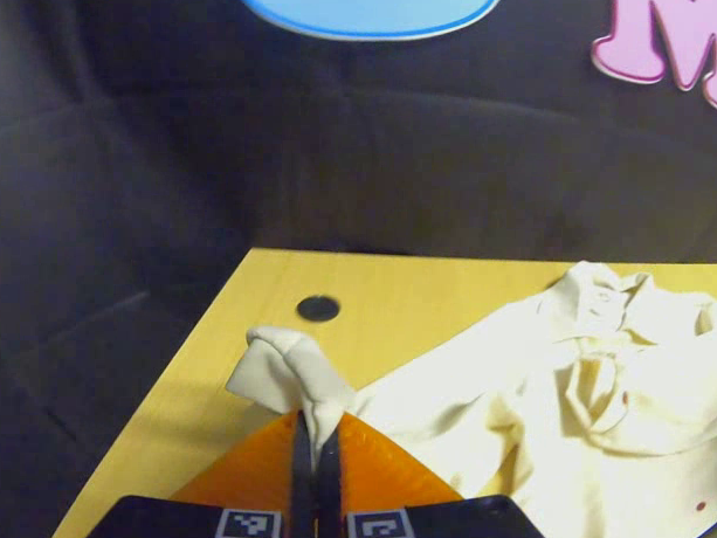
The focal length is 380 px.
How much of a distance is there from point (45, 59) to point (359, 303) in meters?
0.58

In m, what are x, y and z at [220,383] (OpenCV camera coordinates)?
(-0.140, 0.137, 0.354)

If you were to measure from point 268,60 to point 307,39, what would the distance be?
0.05m

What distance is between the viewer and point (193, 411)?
318mm

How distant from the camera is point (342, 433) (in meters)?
0.12

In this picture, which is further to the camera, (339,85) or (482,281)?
(482,281)

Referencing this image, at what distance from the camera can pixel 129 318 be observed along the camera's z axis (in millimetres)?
559

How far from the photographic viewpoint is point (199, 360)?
38.1 cm

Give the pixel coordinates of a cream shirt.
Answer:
(599, 413)

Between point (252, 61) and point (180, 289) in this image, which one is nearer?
point (252, 61)

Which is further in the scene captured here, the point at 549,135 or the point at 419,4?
the point at 549,135

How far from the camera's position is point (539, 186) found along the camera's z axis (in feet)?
1.42

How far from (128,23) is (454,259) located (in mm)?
584

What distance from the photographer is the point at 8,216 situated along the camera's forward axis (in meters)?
0.34

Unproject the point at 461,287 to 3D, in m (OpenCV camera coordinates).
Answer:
(0.140, 0.029, 0.492)

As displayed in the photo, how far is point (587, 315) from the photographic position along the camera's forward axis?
0.40 m

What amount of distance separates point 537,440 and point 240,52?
20.68 inches

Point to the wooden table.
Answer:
[426,296]

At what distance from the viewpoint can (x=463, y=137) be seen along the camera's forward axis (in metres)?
0.40
